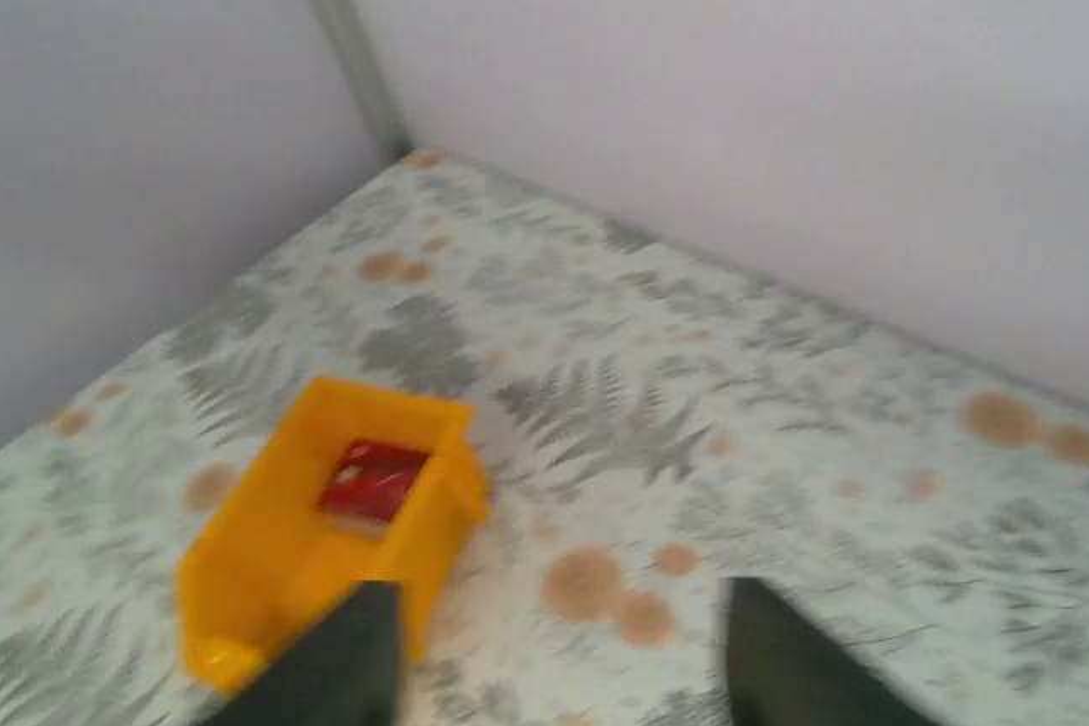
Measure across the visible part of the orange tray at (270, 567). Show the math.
Actual span ≈ 13.2 cm
Edges: (229, 494), (438, 591)
Apparent span = √((438 - 229)² + (591 - 494)²) = 230 px
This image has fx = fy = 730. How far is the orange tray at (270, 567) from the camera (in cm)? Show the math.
Distance = focal length × actual span / apparent span = 730 × 13.2 / 230 = 41.9 cm
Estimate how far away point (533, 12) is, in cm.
53.4
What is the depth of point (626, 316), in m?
0.550
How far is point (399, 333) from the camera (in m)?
0.594
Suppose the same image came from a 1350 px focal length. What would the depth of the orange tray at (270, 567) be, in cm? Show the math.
Distance = focal length × actual span / apparent span = 1350 × 13.2 / 230 = 77.5 cm
